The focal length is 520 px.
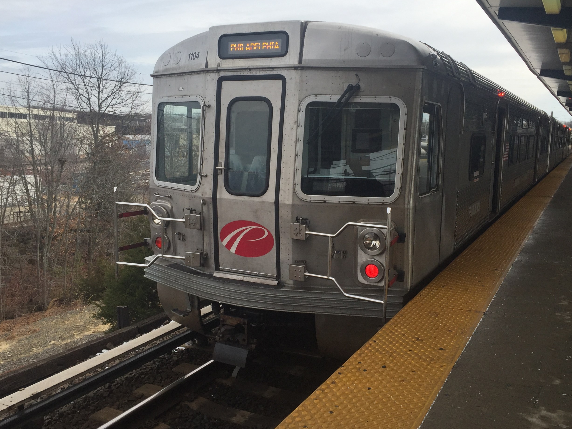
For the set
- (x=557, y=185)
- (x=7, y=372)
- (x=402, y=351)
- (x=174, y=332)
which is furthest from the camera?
(x=557, y=185)

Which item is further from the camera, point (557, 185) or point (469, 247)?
point (557, 185)

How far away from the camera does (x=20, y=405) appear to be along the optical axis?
4.51 meters

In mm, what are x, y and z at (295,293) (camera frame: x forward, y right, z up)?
(4390, 85, -660)

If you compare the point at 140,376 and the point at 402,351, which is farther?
the point at 140,376

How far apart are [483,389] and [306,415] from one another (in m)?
1.09

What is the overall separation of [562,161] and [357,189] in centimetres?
3660

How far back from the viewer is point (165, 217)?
5111 millimetres

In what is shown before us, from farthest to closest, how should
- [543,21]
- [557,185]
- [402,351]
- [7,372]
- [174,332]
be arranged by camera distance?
1. [557,185]
2. [543,21]
3. [174,332]
4. [7,372]
5. [402,351]

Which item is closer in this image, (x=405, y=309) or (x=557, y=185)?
(x=405, y=309)

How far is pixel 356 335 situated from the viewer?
445cm

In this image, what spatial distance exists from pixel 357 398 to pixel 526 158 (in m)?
12.5

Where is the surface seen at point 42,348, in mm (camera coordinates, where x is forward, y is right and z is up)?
(14820, -6759, -3725)

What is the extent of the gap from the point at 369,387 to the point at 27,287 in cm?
2676

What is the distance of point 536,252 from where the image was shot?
6.78 meters

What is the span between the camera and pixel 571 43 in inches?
427

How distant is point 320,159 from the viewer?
437 cm

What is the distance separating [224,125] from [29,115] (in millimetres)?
27059

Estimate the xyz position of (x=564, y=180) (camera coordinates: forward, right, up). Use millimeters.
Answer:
(19768, 10773, 1316)

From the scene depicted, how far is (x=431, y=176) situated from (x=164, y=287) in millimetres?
2846

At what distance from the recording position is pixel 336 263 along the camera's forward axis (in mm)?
4403

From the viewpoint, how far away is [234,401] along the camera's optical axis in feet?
16.2

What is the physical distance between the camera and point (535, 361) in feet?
11.3
